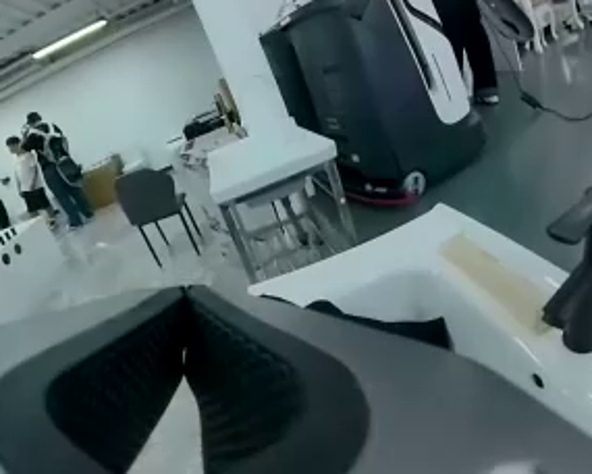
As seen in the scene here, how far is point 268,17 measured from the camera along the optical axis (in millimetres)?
2126

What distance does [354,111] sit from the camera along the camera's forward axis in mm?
1481

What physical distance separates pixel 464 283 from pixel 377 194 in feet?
3.873

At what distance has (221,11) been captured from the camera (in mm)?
1477

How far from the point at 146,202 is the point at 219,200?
1214 mm

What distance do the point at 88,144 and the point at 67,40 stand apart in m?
1.710

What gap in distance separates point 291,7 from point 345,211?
1079mm

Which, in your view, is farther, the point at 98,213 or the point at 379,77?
the point at 98,213

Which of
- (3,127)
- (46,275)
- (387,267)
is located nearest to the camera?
(387,267)

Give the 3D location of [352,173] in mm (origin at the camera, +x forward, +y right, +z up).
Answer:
(1739, 308, 328)

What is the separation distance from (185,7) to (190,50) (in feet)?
2.329

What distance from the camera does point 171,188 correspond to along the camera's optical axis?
2.064 metres

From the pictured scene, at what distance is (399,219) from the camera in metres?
1.521

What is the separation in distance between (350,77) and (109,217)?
12.520 feet

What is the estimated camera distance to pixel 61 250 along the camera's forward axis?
3.038 m

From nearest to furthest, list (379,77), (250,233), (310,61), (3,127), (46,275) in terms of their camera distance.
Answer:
(379,77) < (310,61) < (250,233) < (46,275) < (3,127)

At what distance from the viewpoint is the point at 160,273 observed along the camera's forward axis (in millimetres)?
2348

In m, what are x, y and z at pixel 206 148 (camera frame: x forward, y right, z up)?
(1.953, -0.569, 0.566)

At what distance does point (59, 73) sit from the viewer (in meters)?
3.412

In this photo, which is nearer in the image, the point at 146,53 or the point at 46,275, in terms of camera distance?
the point at 46,275

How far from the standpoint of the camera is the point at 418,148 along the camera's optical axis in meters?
1.505

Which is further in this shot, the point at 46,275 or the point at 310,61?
the point at 46,275

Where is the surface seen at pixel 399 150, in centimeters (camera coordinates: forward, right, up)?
(148.2, 49.5, 37.5)
